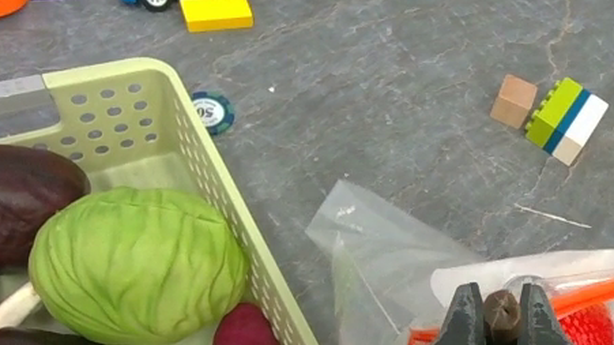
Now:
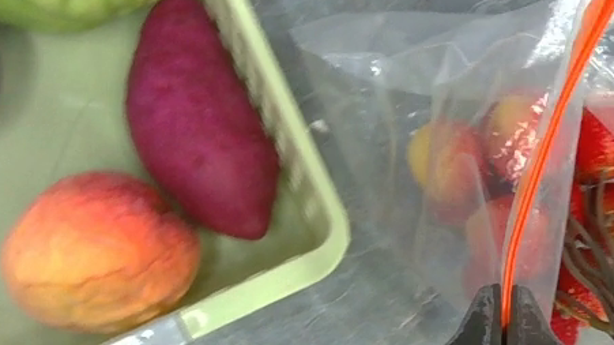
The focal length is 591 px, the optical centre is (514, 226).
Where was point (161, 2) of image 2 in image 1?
[231, 312]
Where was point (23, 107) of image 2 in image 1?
out of view
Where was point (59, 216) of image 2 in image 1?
out of view
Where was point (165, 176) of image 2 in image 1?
out of view
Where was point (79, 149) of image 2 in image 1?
out of view
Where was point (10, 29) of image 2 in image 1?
out of view
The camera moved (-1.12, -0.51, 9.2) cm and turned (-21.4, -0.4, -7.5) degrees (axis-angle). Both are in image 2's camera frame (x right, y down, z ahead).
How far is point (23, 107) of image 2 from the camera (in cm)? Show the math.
Match in image 1: out of view, so can't triangulate
Depth by eye ~ 25.5 cm
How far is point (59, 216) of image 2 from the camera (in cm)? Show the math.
Match in image 1: out of view, so can't triangulate
Depth by eye ~ 20.9 cm
